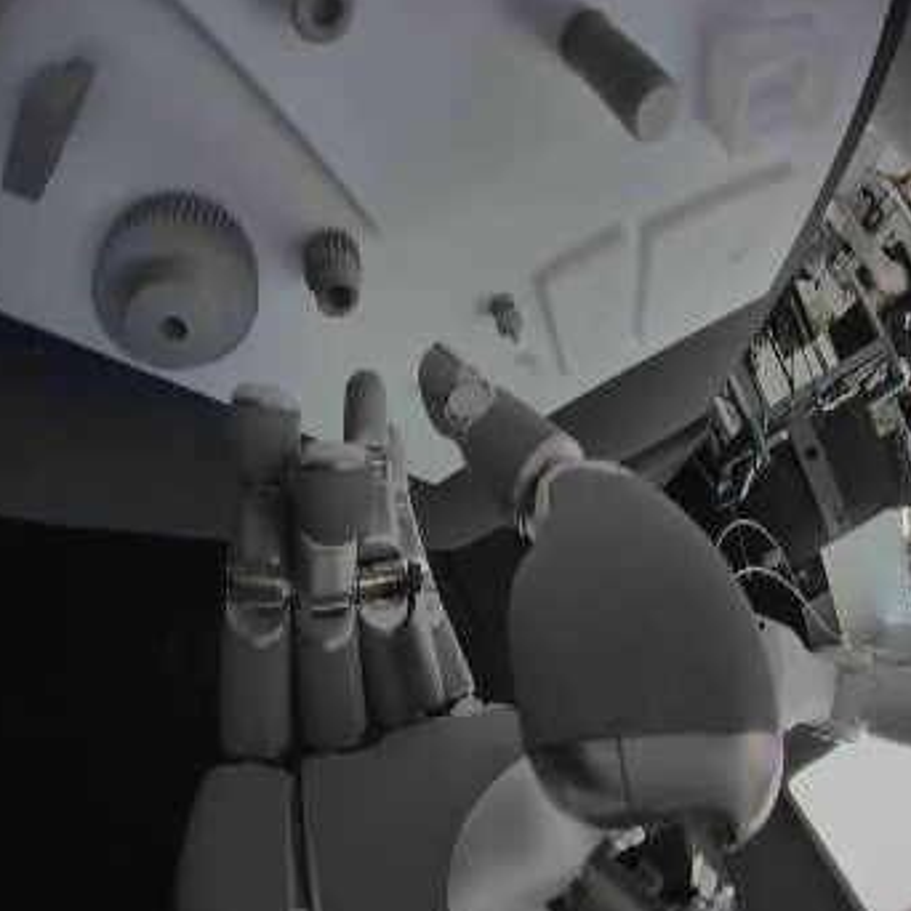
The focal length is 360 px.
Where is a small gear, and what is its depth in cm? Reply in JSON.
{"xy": [334, 265], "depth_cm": 10.8}
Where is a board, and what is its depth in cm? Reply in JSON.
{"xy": [414, 131], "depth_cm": 8.3}
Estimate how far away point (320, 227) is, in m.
0.108
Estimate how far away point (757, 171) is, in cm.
13.0
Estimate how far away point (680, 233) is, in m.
0.163
